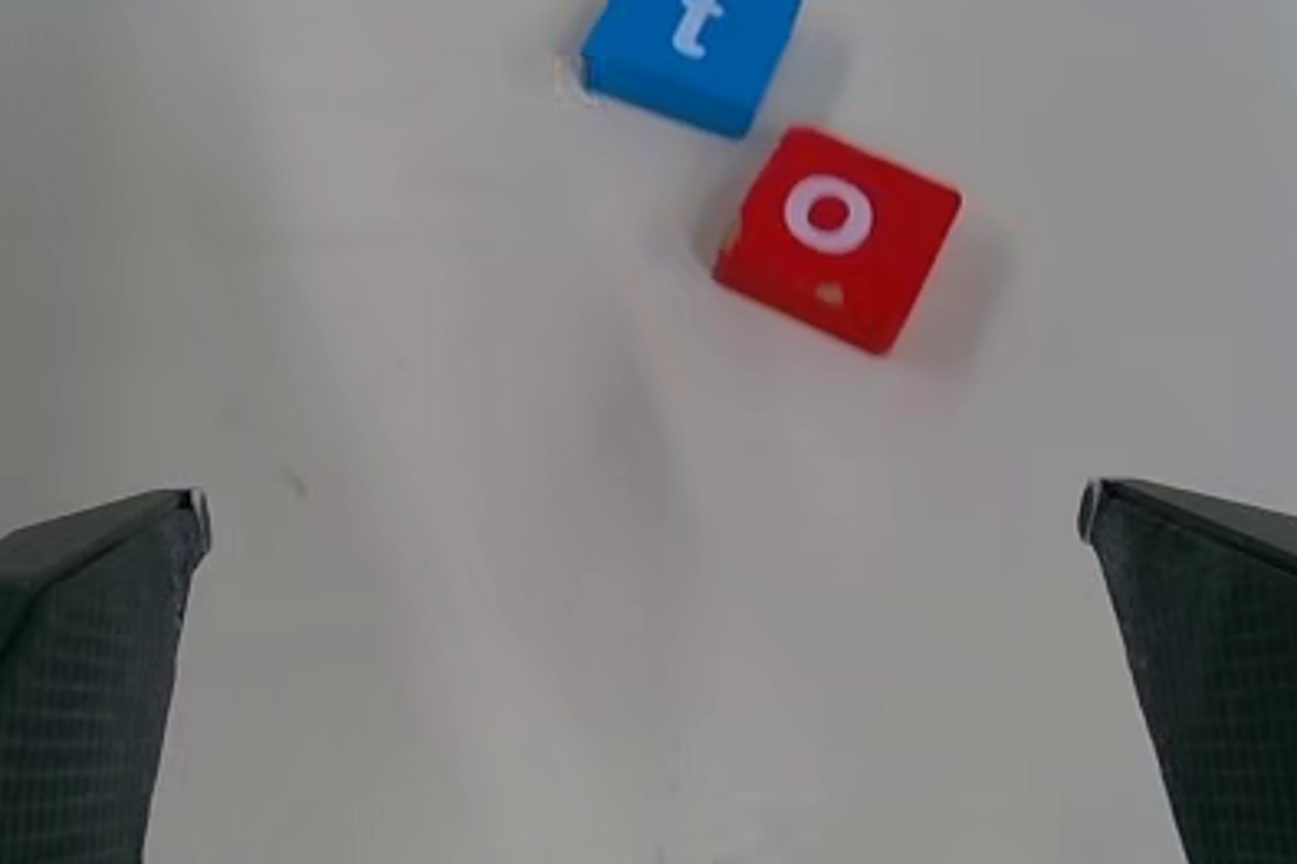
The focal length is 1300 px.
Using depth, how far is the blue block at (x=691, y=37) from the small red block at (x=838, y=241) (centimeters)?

4.6

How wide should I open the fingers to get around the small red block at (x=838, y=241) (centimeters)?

3.0

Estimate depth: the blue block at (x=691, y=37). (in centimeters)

22.0

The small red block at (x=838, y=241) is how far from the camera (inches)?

8.0

